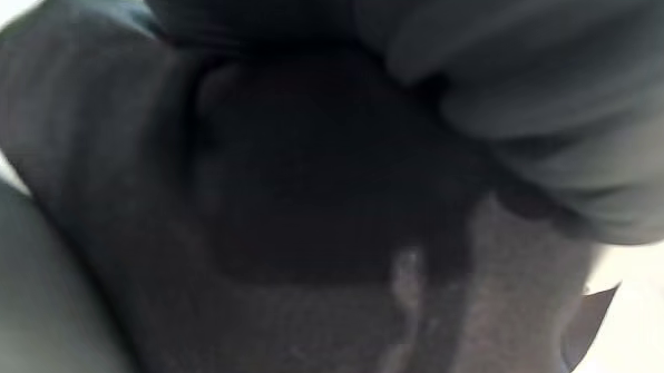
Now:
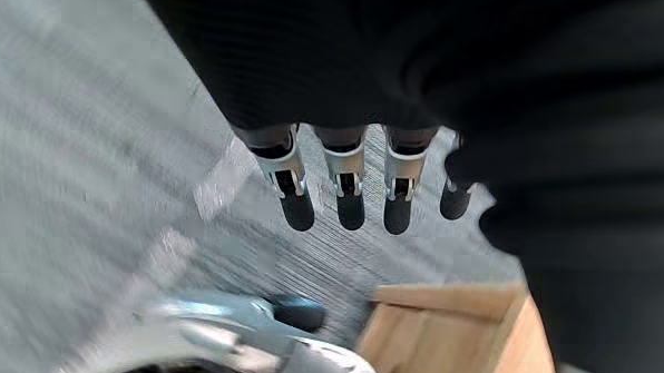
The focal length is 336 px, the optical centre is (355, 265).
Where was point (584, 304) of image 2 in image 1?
moved
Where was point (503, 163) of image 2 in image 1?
on the gripper
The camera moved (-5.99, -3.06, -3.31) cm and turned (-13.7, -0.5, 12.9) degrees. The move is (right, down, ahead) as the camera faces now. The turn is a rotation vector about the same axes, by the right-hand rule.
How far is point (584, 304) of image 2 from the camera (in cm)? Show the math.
In image 1: it moved, so can't triangulate
Depth by eye ~ 7.1 cm
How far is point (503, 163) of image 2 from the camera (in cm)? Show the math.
In image 1: it moves with the camera, so can't triangulate
Depth by eye ~ 5.8 cm
